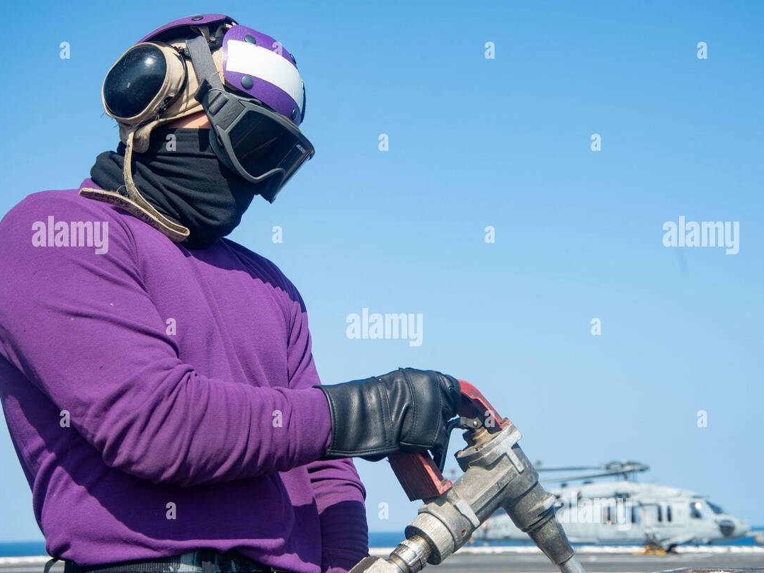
Give me the range from the camera to the black balaclava face mask at <183, 181>. (Unit: m) A rough figure will do. 1.8 m
Estimate how far the black leather glove at <391, 414> lies from the purple flight deck helmet at <216, 88> in the physical scene. (Unit: m) A rough figure will do. 0.5 m
